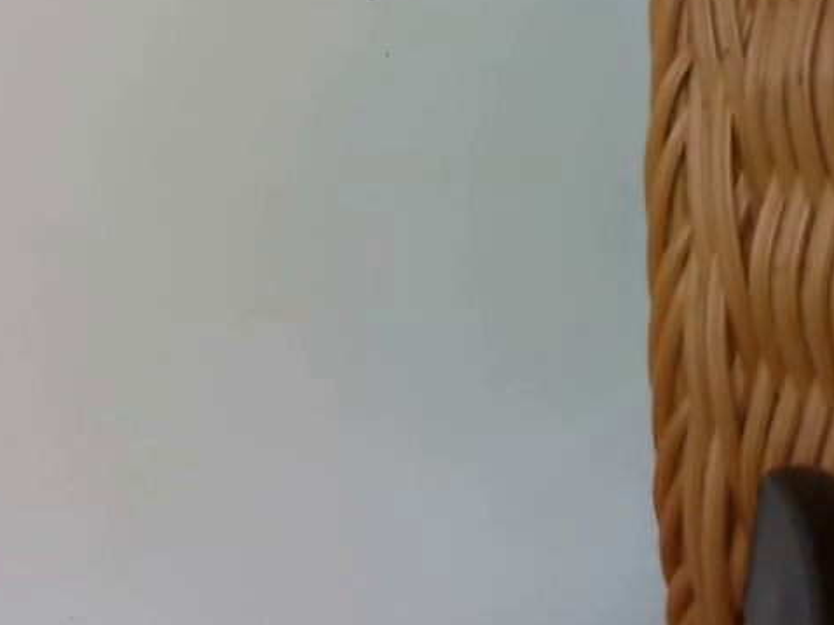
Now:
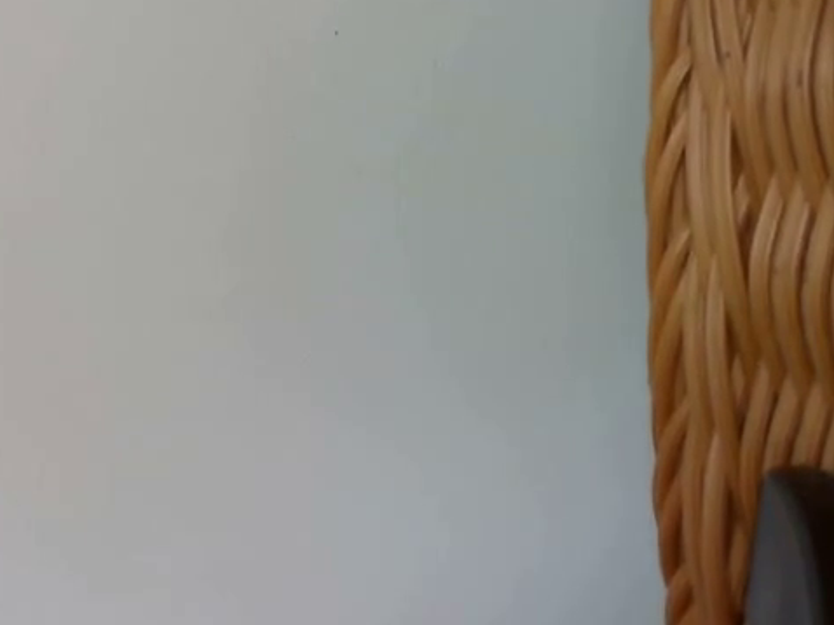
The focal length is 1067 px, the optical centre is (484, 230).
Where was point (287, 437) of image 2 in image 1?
[334, 428]
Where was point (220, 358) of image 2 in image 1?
[273, 353]
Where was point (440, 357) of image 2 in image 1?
[479, 357]
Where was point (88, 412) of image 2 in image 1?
[153, 399]
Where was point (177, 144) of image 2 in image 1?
[236, 154]
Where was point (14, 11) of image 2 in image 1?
[92, 33]
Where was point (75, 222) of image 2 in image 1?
[144, 225]
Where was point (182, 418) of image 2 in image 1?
[238, 407]
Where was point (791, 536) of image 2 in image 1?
on the gripper
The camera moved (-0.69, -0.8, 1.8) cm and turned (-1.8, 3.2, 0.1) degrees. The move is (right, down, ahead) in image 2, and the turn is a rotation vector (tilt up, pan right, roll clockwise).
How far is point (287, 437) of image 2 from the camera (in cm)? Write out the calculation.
In image 1: (334, 428)
Lens distortion: small
Without the rotation = (334, 428) rotated by (1.8, -3.2, -0.1) degrees = (274, 396)
Disparity in y = 396 - 437 = -41 px
Pixels from centre = 396 - 230 = 166 px
Depth = (focal length * move down - pixels from centre * move ahead) / disparity = (1067 * (-0.8) - 166 * 1.8) / (-41) = (-853.6 - 298.8) / (-41) = -1152.4 / (-41) = 28.1 cm
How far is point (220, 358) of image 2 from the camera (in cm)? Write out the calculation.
In image 1: (273, 353)
Lens distortion: small
Without the rotation = (273, 353) rotated by (1.8, -3.2, -0.1) degrees = (211, 321)
Disparity in y = 321 - 358 = -37 px
Pixels from centre = 321 - 230 = 91 px
Depth = (focal length * move down - pixels from centre * move ahead) / disparity = (1067 * (-0.8) - 91 * 1.8) / (-37) = (-853.6 - 163.8) / (-37) = -1017.4 / (-37) = 27.5 cm
